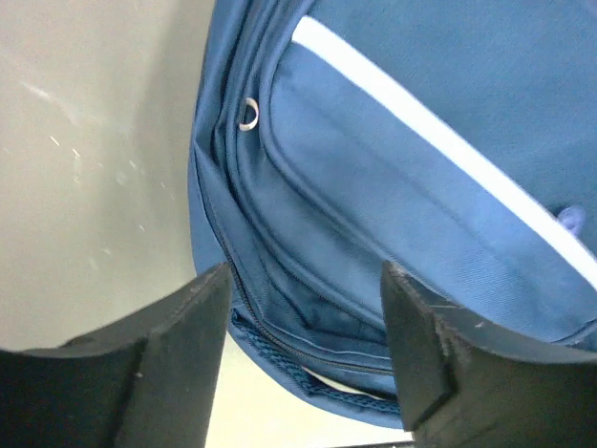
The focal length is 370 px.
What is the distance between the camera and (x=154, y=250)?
0.750 feet

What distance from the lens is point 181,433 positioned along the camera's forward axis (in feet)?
0.305

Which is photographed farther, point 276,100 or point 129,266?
point 129,266

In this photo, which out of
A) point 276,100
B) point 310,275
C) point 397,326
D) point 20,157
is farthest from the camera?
point 20,157

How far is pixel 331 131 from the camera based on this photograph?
0.154 metres

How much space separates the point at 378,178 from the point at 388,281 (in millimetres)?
48

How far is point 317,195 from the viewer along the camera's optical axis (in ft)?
0.518

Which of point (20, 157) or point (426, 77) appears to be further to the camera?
point (20, 157)

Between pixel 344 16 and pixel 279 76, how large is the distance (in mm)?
36

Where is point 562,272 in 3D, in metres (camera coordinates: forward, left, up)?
(0.193, -0.139, -0.026)

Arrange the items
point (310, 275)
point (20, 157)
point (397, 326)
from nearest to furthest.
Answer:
point (397, 326)
point (310, 275)
point (20, 157)

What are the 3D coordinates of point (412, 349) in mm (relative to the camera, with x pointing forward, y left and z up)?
(104, -32, -35)

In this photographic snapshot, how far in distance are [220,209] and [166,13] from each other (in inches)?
5.56

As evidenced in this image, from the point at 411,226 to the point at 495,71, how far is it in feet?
0.277

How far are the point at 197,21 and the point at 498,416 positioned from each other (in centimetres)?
24.9

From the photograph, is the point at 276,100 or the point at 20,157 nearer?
the point at 276,100

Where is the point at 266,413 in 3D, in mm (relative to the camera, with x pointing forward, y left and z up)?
(254, 22, -130)

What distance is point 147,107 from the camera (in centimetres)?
22.3

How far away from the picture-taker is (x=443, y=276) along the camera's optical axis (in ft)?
0.571

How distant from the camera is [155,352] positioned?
78 mm

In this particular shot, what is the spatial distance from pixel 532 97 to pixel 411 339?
14.6 centimetres

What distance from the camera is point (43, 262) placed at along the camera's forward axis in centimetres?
21.3

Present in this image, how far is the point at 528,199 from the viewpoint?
0.593ft
